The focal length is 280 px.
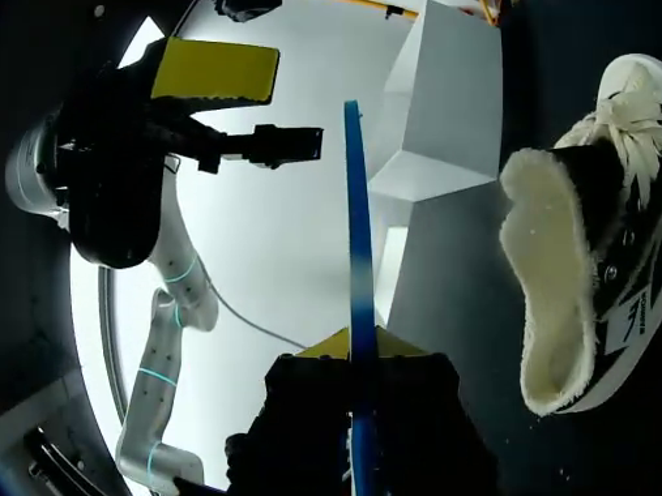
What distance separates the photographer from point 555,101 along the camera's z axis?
7.47 inches

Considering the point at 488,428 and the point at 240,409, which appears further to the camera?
the point at 240,409

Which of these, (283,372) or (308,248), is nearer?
(283,372)

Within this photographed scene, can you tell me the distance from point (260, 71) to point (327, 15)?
79.16 inches

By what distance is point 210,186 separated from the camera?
1.571m

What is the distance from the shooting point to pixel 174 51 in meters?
0.079

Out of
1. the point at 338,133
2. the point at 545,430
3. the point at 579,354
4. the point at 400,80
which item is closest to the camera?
the point at 579,354

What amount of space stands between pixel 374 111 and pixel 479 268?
4.717ft

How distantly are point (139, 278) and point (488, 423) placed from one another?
2.078 metres

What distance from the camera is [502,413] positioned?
208mm

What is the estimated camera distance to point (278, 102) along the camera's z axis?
1.506 metres

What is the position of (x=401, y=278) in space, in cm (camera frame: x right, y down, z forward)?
(17.7, 7.9, 68.2)

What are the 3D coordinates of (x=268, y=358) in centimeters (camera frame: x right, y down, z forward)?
(-41.8, 71.2, 166.0)

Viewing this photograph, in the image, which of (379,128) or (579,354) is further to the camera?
(379,128)

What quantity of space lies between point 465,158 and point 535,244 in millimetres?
220

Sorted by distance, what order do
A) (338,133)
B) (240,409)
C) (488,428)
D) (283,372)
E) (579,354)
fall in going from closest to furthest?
(283,372)
(579,354)
(488,428)
(338,133)
(240,409)

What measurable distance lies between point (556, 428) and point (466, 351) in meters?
0.185

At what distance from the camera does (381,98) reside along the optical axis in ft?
4.838

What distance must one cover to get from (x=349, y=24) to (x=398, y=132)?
1445 mm

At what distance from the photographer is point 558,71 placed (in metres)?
0.177

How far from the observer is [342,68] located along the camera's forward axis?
1.460 m

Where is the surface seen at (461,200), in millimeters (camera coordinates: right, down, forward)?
(212, -77, 411)

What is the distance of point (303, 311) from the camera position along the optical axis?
5.341 feet
